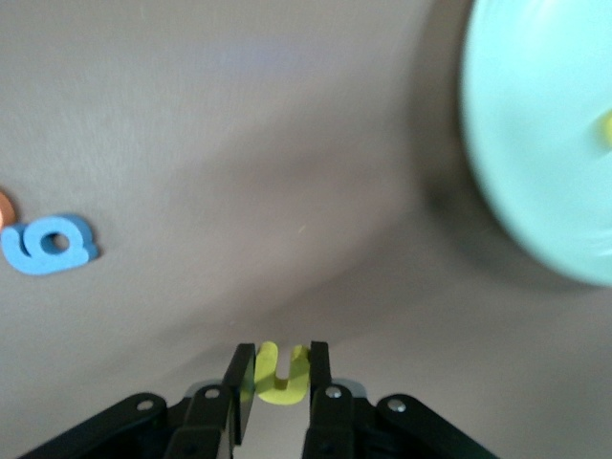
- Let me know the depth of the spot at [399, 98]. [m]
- 0.173 m.
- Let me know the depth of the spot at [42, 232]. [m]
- 0.158 m.
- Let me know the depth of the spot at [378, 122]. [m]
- 0.175 m.
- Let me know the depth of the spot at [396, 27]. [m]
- 0.167 m.
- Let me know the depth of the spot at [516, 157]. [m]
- 0.177 m.
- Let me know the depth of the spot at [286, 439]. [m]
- 0.204 m.
